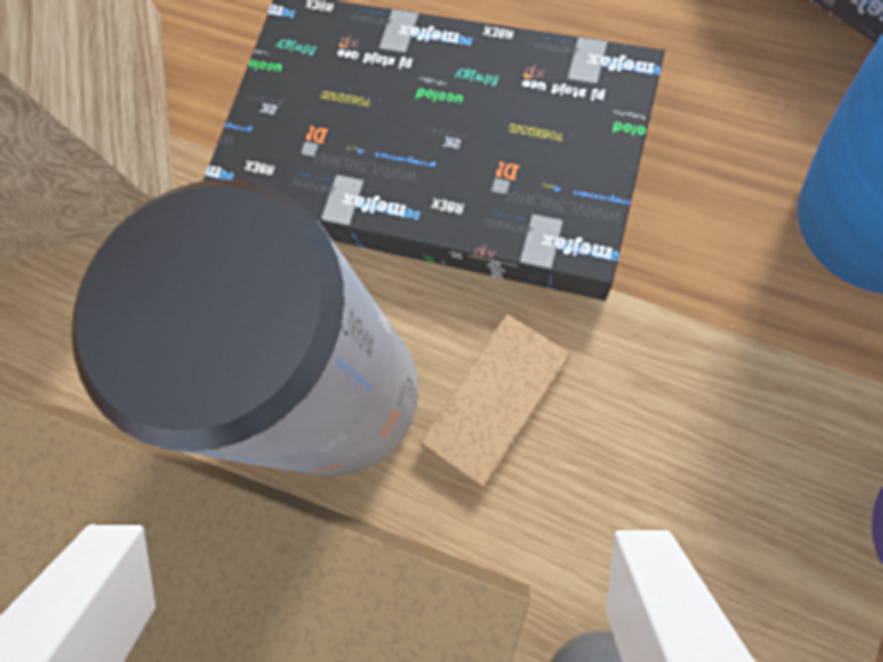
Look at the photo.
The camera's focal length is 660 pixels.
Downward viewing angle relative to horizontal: 73°
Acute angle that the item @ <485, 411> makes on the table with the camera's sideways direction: 55°
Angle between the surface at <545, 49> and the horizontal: 0°
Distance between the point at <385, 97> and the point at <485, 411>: 13.6cm
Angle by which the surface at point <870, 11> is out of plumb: 2°
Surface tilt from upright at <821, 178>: 8°
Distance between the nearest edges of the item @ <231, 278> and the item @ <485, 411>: 0.7cm
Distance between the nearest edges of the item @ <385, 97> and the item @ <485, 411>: 1.7cm
